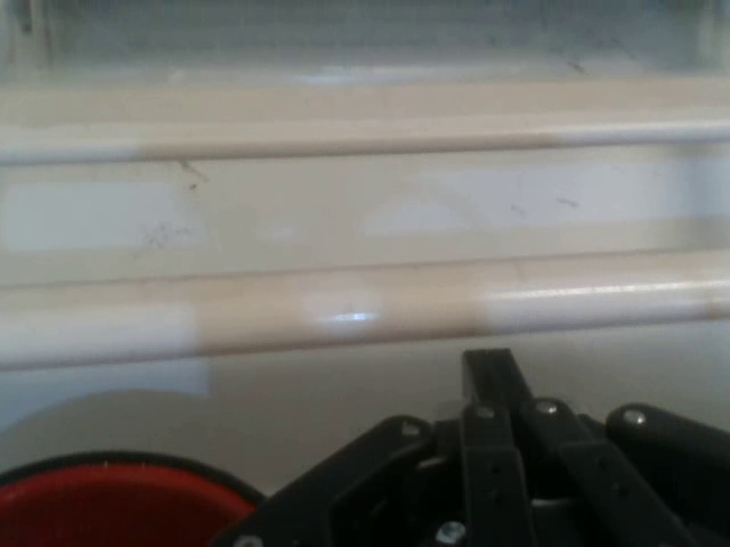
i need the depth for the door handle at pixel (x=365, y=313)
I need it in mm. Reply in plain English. The door handle at pixel (x=365, y=313) lies at roughly 186 mm from the camera.
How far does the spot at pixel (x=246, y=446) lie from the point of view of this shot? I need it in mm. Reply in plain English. The range from the camera to the spot at pixel (x=246, y=446) is 308 mm.
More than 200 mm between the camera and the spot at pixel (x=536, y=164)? Yes
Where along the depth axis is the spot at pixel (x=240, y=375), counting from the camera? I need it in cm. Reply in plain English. Relative to the camera, the spot at pixel (x=240, y=375) sits at a depth of 31.4 cm.
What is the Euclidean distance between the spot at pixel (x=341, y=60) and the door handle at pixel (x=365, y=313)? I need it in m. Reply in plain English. A straight line from the spot at pixel (x=341, y=60) to the door handle at pixel (x=365, y=313) would be 0.237 m long.
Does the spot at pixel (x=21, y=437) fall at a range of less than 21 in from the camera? Yes
